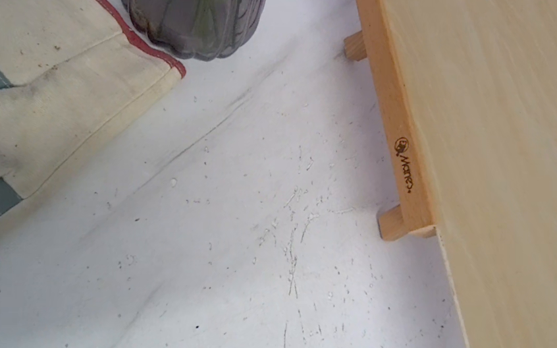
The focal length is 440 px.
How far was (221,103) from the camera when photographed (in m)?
0.325

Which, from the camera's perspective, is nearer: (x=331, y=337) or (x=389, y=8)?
(x=331, y=337)

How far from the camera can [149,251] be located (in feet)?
0.858

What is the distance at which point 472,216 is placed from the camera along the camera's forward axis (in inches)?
10.75

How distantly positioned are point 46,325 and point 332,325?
0.166 metres

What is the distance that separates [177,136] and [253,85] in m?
0.076

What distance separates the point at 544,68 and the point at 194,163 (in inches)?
8.59

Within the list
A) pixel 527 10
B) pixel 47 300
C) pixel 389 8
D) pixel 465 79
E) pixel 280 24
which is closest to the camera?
pixel 47 300

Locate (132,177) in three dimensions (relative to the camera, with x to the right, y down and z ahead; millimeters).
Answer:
(-90, 3, 276)

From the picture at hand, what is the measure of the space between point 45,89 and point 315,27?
228 millimetres

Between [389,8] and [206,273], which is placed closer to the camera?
[206,273]

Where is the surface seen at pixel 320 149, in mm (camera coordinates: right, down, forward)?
(32, -17, 342)

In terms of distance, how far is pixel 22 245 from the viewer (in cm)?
23.8

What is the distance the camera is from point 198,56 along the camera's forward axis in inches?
12.70

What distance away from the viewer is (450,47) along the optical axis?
297mm

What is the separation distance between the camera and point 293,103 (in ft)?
1.152

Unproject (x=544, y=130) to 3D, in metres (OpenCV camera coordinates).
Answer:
(0.151, -0.023, 0.248)

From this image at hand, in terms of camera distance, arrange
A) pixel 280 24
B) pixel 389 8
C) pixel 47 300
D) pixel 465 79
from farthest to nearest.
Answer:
pixel 280 24 > pixel 389 8 > pixel 465 79 > pixel 47 300

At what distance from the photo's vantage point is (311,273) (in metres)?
0.295

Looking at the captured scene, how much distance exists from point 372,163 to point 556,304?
0.161 metres

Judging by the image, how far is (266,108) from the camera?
338mm

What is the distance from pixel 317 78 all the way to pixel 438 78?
10.6 cm

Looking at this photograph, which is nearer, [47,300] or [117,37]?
[47,300]
